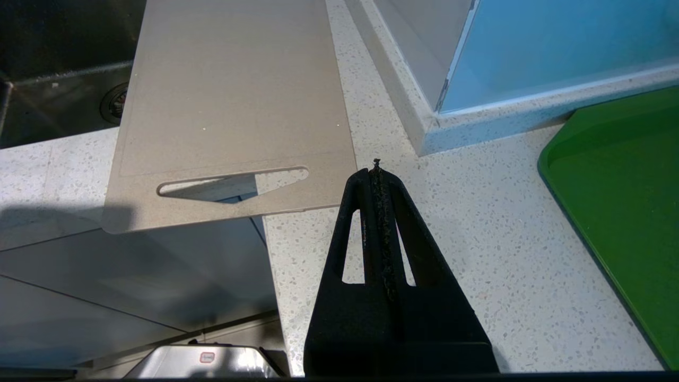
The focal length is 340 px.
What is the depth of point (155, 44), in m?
0.441
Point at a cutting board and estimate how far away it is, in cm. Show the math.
Position in the image: (234, 105)
Edges: (123, 116), (346, 116)
Size in pixels = 346 - 123 = 223 px
True size ≈ 25.8 cm
Depth = focal length · true size / size in pixels = 340 · 25.8 / 223 = 39.3 cm
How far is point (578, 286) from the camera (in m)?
0.297
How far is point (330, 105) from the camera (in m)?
0.404
